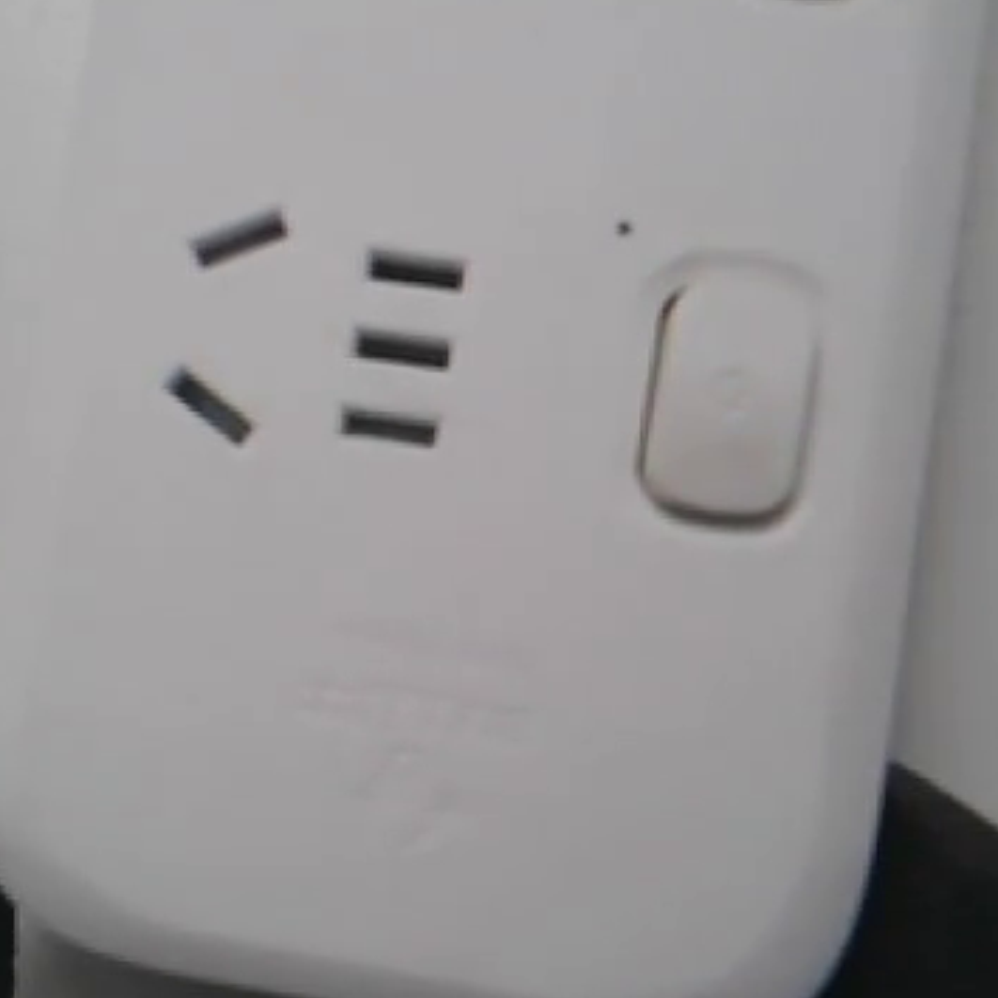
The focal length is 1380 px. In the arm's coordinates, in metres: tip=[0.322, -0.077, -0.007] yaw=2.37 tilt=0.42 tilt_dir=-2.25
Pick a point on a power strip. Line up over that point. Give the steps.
Power strip: at (441, 647)
Going straight down, the gripper lands at: (426, 922)
Offset right in the picture ≈ 0.001 m
Offset up in the picture ≈ 0.023 m
Picture right, in the arm's axes = (cos(yaw), sin(yaw)) = (cos(2.37), sin(2.37)) = (-0.717, 0.697)
Picture up, in the arm's axes = (-sin(yaw), cos(yaw)) = (-0.697, -0.717)
Move = offset right × picture right + offset up × picture up = 0.001 × (-0.717, 0.697) + 0.023 × (-0.697, -0.717) = (-0.017, -0.016) m
New position = tip + move = (0.322, -0.077) + (-0.017, -0.016) = (0.305, -0.093) m
Length of the move = √((-0.017)² + (-0.016)²) = 0.023 m
Lined up already (within 0.02 m)? 0.023 ≥ 0.02, so no
